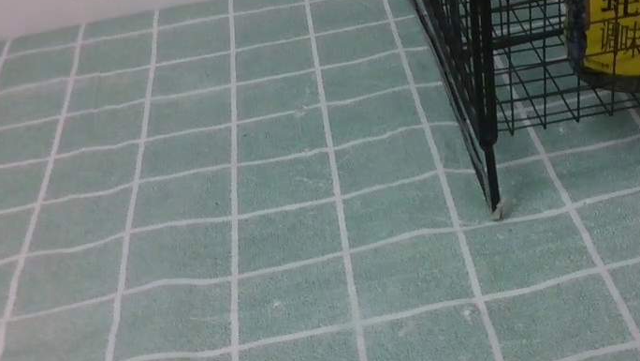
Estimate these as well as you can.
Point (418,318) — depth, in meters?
I'd say 0.316 m.
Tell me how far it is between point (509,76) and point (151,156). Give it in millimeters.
~184 mm
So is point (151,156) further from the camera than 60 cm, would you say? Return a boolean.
False
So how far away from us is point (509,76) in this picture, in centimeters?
Depth: 42.2 cm.
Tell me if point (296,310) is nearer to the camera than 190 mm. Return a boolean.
False
